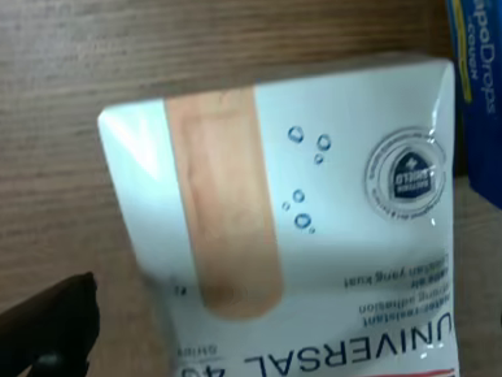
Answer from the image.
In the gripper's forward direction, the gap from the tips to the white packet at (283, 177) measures 1.1 centimeters.
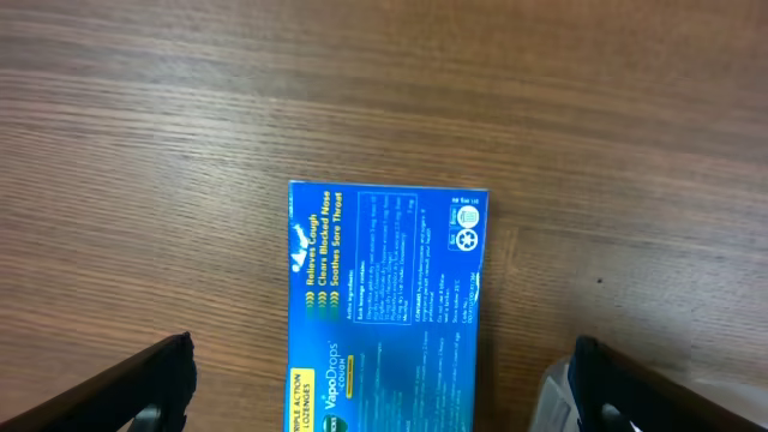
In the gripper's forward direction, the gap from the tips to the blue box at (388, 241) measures 6.7 centimeters.
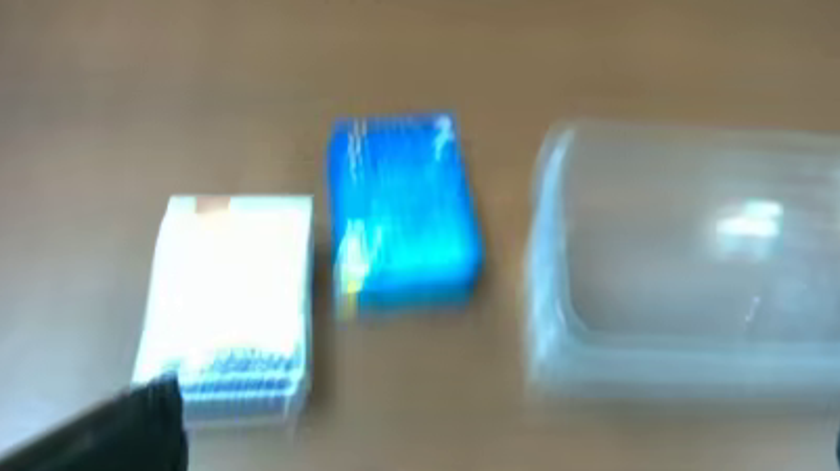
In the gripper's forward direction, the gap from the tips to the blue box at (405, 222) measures 28.5 centimeters.
